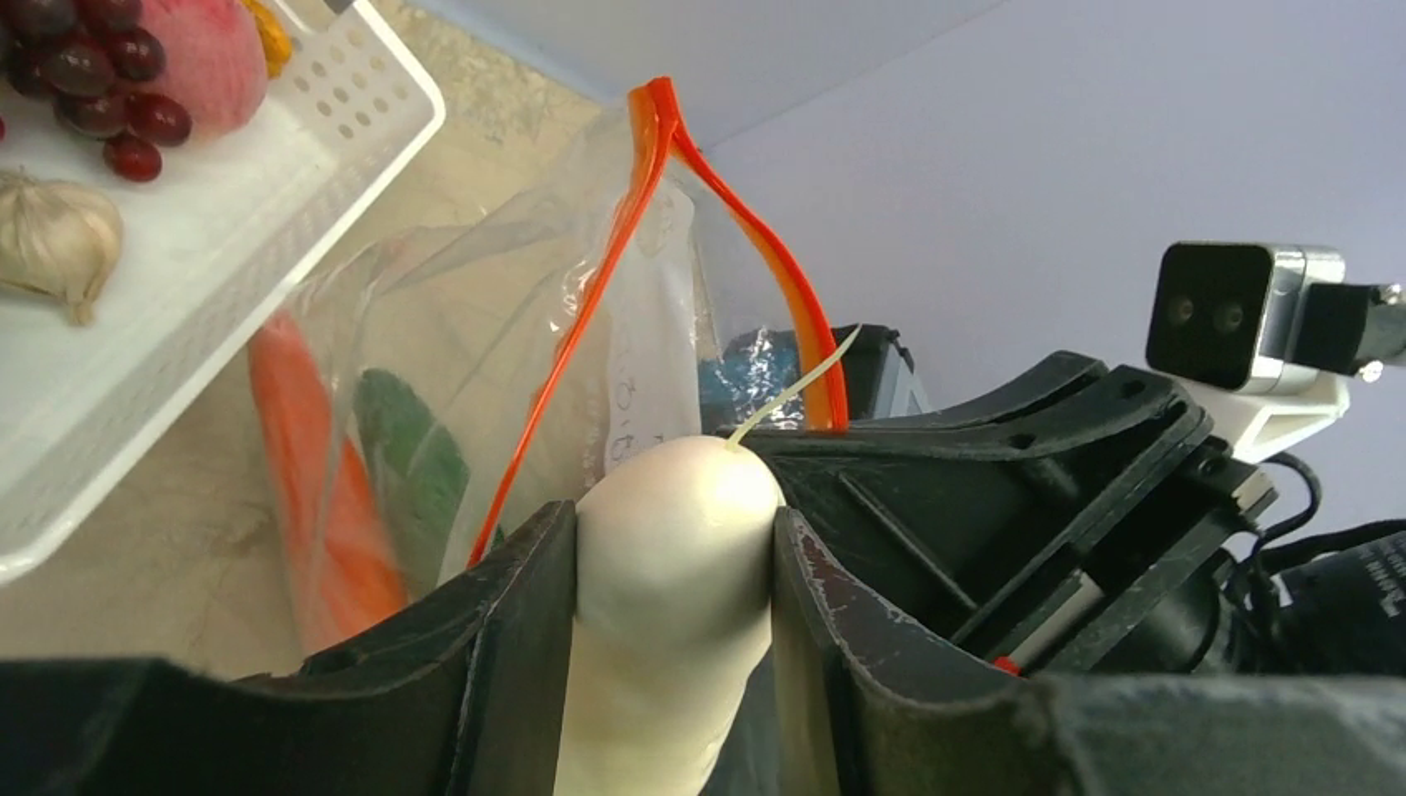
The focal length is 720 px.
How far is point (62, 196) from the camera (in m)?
0.262
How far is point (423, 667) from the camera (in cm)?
6.7
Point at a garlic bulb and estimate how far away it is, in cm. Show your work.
Pixel: (58, 241)
Opposite edges: (45, 294), (66, 182)
Apparent size = √((66 − 45)² + (294 − 182)²) = 114 px
True size ≈ 4.3 cm
Distance from the camera = focal length × true size ÷ apparent size = 720 × 4.3 ÷ 114 = 27.2 cm
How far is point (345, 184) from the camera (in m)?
0.364
